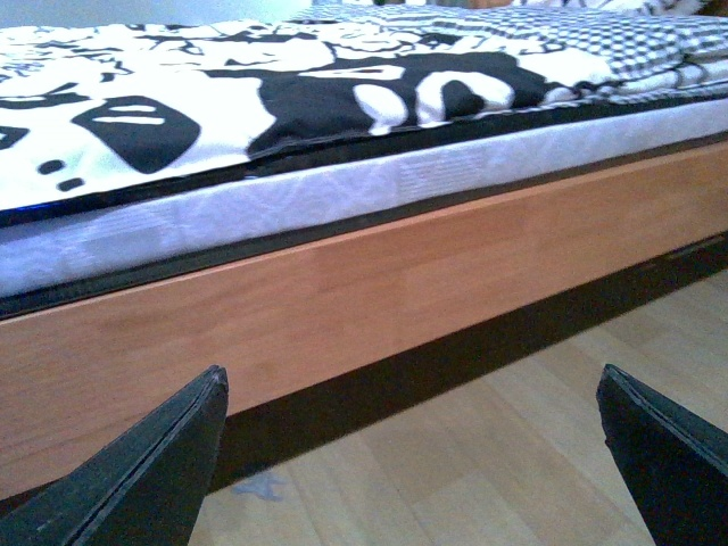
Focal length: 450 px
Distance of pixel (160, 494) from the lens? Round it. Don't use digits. Seven centimetres
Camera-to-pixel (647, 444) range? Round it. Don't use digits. Eight centimetres
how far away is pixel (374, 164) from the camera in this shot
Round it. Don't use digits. Thirty-nine centimetres
